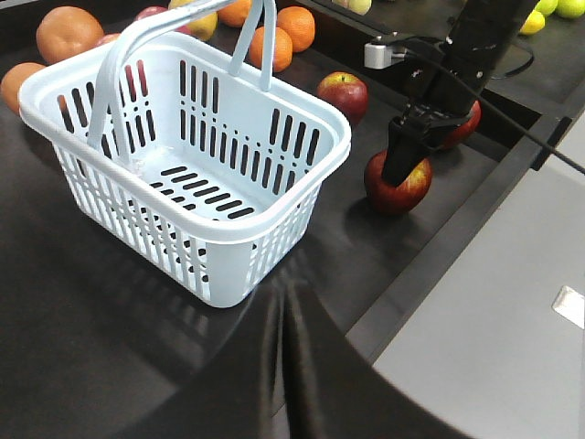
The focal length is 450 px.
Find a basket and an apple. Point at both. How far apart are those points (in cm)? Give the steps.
Basket: pixel (197, 155), depth ≈ 57.3 cm
Apple: pixel (388, 200), depth ≈ 51.8 cm
Gap across the image ≈ 23.5 cm
Depth gap = 57.3 - 51.8 = 5.5 cm
Straight-line distance = sqrt(gap across the image^2 + depth gap^2) = sqrt(23.5^2 + 5.5^2) = 24.1 cm
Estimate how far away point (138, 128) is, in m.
0.56
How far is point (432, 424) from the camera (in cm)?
6.1
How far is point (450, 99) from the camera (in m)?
0.44
